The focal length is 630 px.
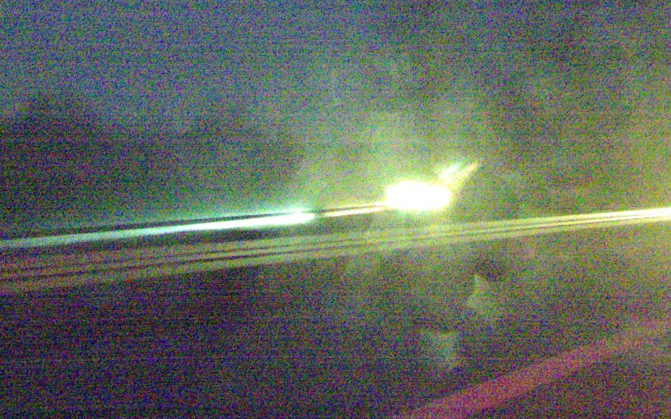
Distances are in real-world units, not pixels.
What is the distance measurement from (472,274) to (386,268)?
1.52m

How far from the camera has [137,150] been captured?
62.3m

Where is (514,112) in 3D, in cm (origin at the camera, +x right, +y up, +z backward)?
(1219, 643, -4300)

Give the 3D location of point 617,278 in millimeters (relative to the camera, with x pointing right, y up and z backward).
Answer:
(3916, -909, -8964)

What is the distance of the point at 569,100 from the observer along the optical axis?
1790 inches

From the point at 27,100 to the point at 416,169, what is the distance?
117 feet

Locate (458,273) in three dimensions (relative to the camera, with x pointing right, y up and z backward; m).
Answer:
(1.80, -0.90, -9.34)

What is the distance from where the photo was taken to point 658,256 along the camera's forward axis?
452 inches

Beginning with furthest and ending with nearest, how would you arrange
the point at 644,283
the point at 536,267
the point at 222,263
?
the point at 536,267
the point at 644,283
the point at 222,263

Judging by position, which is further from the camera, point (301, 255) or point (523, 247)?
point (523, 247)

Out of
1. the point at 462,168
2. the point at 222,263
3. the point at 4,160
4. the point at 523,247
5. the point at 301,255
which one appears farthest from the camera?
the point at 4,160

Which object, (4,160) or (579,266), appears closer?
(579,266)

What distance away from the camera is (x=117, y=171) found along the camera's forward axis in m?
56.2

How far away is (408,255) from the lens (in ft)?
33.2

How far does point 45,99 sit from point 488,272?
53254 mm

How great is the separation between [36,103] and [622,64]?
5159 cm

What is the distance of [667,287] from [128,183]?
191ft

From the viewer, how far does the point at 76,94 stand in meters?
54.6

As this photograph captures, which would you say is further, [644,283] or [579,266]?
[579,266]

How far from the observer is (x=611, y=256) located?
1135cm

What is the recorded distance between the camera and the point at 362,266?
10206mm

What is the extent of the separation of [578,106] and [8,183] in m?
46.8

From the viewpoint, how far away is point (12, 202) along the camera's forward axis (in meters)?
51.2
